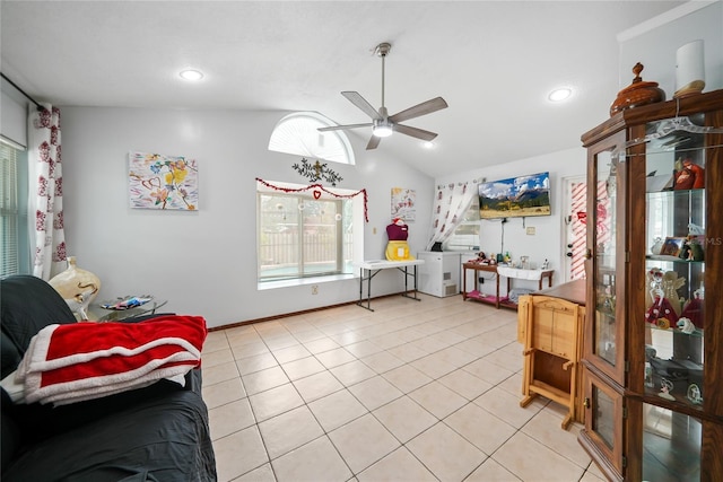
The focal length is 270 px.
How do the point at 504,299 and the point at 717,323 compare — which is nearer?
the point at 717,323

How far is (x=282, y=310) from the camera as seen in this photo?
3973 mm

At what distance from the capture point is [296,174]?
3992 millimetres

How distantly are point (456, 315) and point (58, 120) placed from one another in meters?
5.08

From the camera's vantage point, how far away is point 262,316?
3799 mm

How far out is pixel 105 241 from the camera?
2.88 meters

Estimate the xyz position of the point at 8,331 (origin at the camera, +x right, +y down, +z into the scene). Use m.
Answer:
(-1.33, 0.34, 1.01)

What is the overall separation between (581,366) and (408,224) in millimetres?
3769

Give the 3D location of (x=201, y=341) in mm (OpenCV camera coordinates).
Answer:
(-694, 437, 1169)

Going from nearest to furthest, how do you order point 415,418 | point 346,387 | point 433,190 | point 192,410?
point 192,410, point 415,418, point 346,387, point 433,190

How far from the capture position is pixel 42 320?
118cm

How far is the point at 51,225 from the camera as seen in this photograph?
2471 mm

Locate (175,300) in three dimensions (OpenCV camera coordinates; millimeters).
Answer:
(-2212, 713, 3205)

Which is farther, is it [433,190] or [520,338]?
[433,190]

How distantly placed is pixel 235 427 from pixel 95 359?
46.9 inches

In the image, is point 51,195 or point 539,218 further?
point 539,218

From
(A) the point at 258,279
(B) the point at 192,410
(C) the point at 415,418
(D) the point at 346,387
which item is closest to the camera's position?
(B) the point at 192,410

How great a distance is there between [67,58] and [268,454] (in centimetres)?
305

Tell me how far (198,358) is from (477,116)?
380 centimetres

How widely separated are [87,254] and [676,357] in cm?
473

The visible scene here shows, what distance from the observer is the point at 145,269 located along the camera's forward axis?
3047 mm

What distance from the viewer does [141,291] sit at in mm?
3031

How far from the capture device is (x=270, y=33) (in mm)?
2053
